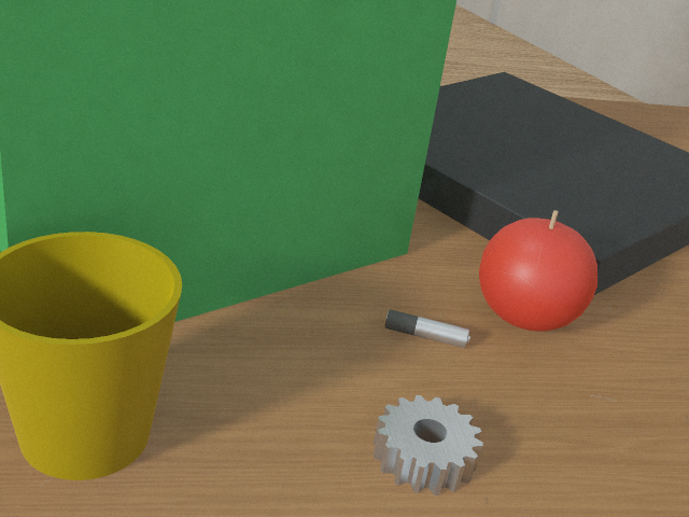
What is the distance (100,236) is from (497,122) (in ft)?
1.263

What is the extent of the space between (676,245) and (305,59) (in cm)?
30.2

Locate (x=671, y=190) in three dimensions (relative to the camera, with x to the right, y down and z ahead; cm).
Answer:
(22.5, -4.7, 60.6)

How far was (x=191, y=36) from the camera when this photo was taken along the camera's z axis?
377mm

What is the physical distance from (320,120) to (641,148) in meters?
0.322

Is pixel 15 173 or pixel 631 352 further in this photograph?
pixel 631 352

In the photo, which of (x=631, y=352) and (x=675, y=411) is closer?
(x=675, y=411)

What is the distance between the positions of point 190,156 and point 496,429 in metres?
0.192

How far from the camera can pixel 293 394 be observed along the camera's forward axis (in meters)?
0.419

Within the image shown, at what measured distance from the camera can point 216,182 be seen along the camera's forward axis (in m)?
0.425

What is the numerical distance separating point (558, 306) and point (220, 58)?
0.212 m

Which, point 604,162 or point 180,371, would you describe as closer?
point 180,371

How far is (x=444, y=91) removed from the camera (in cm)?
71.4

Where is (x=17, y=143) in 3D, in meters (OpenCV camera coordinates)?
(-0.131, -0.046, 0.354)

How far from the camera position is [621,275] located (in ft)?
1.780

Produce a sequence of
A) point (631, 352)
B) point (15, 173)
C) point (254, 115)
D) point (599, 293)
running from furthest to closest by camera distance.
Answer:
point (599, 293)
point (631, 352)
point (254, 115)
point (15, 173)

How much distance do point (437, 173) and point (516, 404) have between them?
200mm

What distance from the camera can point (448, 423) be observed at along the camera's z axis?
393 millimetres

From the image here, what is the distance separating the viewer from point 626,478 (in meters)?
0.400

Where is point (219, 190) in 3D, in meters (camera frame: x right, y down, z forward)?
(-0.061, -0.033, 0.428)

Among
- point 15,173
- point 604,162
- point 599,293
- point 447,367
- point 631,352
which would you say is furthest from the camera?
point 604,162

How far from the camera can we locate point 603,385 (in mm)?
457

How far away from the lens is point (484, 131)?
652mm
